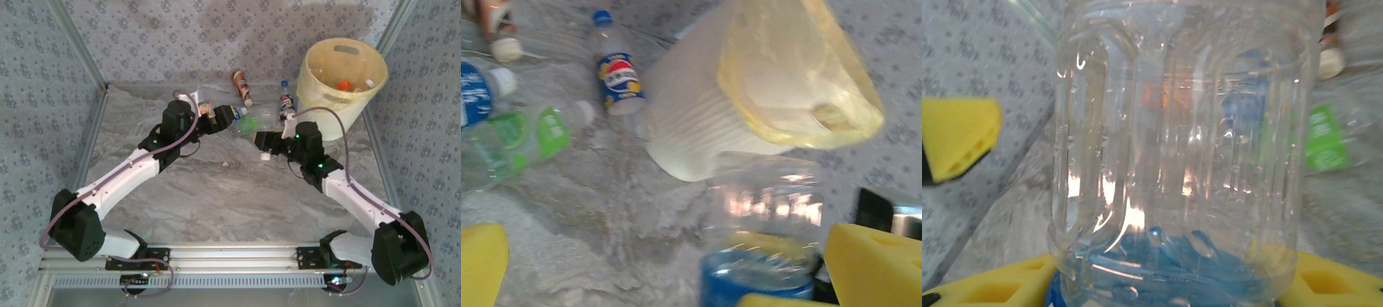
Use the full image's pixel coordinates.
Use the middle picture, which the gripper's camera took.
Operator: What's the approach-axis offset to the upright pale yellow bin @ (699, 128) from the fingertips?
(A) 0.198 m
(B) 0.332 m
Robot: (B) 0.332 m
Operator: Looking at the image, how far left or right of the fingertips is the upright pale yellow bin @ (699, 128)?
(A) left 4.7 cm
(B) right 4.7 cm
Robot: (B) right 4.7 cm
